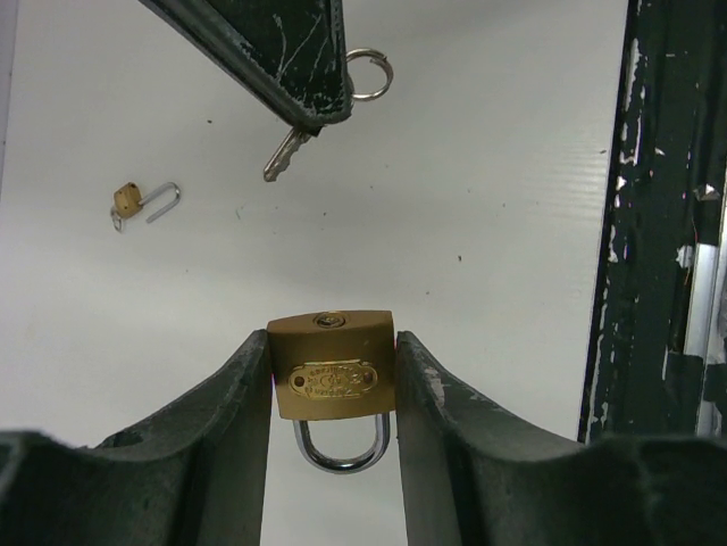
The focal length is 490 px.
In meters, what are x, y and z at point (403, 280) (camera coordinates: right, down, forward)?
(0.031, 0.006, 0.392)

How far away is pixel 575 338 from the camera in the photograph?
0.342 meters

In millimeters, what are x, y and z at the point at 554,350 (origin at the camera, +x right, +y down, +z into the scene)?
(133, 54, 347)

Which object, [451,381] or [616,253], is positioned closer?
[451,381]

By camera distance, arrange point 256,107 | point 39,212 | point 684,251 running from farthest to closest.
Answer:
point 39,212 > point 256,107 > point 684,251

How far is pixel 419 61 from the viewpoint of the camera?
0.392 m

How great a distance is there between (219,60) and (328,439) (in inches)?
14.19

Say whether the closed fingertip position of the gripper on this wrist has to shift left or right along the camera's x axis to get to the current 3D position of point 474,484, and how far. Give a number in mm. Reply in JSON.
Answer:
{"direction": "right", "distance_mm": 21}

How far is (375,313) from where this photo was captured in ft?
0.470

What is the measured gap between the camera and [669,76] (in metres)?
0.322

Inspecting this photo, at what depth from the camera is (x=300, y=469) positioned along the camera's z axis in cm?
42.6

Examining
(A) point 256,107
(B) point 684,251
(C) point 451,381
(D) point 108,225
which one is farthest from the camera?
(D) point 108,225

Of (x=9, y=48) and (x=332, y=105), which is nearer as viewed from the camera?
(x=332, y=105)

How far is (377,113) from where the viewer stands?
0.406m

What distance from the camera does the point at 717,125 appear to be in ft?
1.019

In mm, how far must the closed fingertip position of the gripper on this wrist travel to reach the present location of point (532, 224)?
249

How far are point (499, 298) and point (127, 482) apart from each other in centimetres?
34.1

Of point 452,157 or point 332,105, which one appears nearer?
point 332,105

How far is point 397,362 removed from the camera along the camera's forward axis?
0.418 ft

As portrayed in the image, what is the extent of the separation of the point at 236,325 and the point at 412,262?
181mm

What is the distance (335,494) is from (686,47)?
411mm

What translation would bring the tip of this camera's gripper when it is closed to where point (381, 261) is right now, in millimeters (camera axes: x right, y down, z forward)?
(22, -29, 251)

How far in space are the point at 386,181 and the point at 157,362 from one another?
0.301 meters

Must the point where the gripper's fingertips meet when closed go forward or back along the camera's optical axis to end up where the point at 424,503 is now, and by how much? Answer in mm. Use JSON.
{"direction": "back", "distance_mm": 58}

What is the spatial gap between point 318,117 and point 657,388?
1.001ft

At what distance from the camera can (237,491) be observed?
84mm

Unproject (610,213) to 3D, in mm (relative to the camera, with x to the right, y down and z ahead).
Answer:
(165, -40, 335)
